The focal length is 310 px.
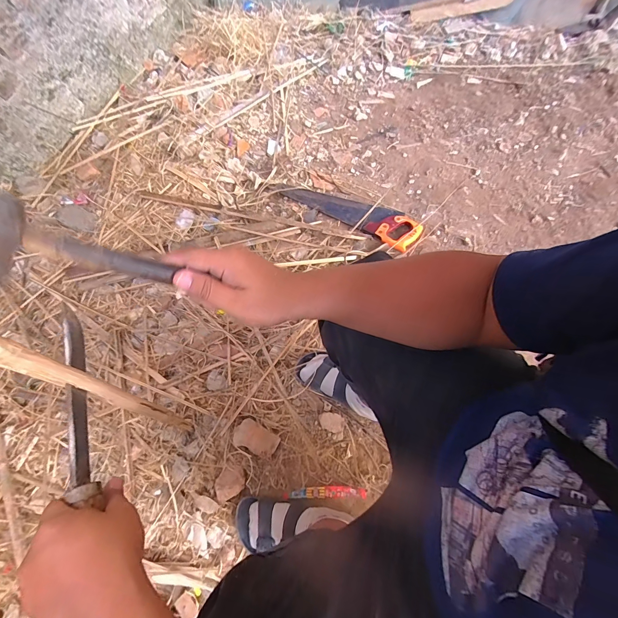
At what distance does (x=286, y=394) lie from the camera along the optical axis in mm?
752

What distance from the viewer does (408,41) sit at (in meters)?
1.429

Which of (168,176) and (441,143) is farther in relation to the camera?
(441,143)

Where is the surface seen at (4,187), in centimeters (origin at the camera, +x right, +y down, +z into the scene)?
(-104.1, -41.3, 99.6)

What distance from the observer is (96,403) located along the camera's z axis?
73.0 centimetres

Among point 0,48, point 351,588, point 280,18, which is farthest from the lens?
point 280,18

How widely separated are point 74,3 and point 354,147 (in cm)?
115.3

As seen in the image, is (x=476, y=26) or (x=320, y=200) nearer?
(x=320, y=200)

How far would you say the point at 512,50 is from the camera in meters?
1.432

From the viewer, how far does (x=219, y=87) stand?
1.280 m

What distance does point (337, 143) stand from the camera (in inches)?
46.51

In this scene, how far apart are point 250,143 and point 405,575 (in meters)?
1.289

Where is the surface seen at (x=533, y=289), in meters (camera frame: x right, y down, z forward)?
(0.214, -0.019, 0.302)

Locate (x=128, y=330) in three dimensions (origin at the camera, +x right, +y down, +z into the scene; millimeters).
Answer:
(-494, 58, 813)

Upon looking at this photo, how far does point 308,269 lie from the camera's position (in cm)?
90.8

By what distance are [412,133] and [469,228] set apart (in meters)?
0.491

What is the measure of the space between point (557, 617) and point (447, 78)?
68.19 inches

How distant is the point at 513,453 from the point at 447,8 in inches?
80.47

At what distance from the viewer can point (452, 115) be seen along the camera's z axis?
4.090ft

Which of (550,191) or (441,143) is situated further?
(441,143)

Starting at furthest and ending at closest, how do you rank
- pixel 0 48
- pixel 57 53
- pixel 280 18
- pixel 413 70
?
pixel 280 18
pixel 413 70
pixel 57 53
pixel 0 48

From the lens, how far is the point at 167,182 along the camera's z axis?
3.421 ft

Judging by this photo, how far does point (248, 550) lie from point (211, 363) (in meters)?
0.413
